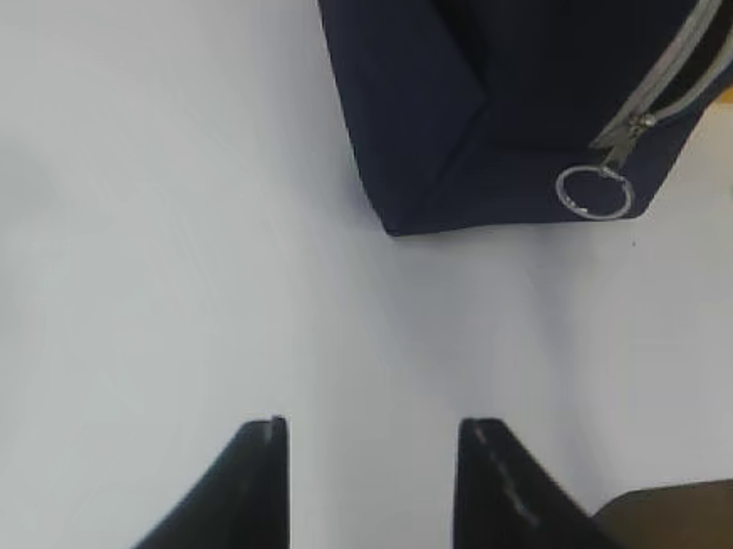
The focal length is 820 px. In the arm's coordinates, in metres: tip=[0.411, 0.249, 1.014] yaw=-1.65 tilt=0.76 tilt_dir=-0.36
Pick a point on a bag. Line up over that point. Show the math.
Bag: pixel (527, 37)
Spot straight below the gripper: (214, 537)
Error right in the picture ~ 0.076 m
Error up in the picture ~ 0.151 m
Picture right, in the arm's axes = (cos(yaw), sin(yaw)) = (cos(-1.65), sin(-1.65)) = (-0.079, -0.997)
Picture up, in the arm's axes = (-sin(yaw), cos(yaw)) = (0.997, -0.079)
Move = error right * picture right + error up * picture up = 0.076 * (-0.079, -0.997) + 0.151 * (0.997, -0.079) = (0.145, -0.088) m
Target = tip + move = (0.411, 0.249) + (0.145, -0.088) = (0.556, 0.161) m
Length of the move = sqrt(0.145**2 + (-0.088)**2) = 0.170 m
Lined up before moving (within 0.02 m)? 0.170 >= 0.02, so no
